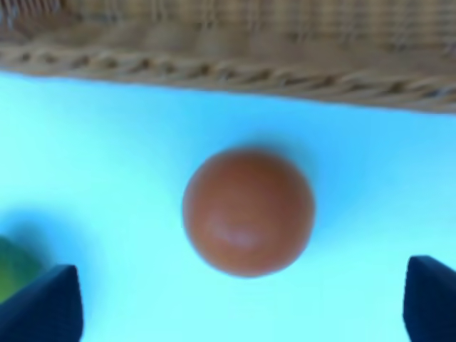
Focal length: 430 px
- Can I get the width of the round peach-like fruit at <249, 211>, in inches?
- About 2.5 in.
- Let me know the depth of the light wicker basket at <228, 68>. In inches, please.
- About 6.7 in.
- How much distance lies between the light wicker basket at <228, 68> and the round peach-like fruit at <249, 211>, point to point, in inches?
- About 2.5 in.
